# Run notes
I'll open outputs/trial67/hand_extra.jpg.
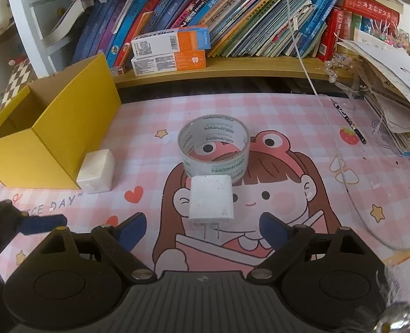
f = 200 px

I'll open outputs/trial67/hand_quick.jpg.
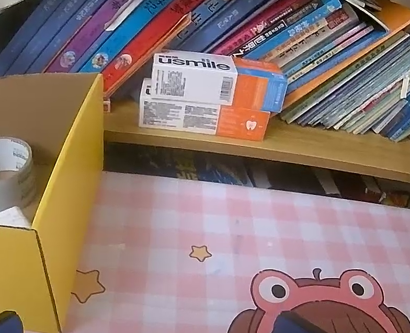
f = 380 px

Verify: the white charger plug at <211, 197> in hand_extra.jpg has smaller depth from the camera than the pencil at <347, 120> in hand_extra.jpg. Yes.
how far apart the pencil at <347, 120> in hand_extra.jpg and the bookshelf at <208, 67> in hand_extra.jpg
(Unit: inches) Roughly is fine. 11
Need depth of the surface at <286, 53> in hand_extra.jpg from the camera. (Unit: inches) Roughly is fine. 15
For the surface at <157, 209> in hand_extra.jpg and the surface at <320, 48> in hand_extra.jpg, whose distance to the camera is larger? surface at <320, 48> in hand_extra.jpg
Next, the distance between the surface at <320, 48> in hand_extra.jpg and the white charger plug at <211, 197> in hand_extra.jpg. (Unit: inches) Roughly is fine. 18
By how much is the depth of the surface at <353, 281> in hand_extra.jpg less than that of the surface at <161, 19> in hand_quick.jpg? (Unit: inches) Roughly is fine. 15
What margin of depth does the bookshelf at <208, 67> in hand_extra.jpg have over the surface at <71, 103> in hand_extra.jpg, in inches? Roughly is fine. 5
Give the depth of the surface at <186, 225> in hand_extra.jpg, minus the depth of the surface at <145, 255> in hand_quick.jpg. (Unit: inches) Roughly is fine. -5
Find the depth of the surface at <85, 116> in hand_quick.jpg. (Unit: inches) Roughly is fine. 12
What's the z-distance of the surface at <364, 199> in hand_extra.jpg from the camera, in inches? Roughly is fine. 8
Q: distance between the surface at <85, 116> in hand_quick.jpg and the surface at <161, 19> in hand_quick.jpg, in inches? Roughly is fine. 7
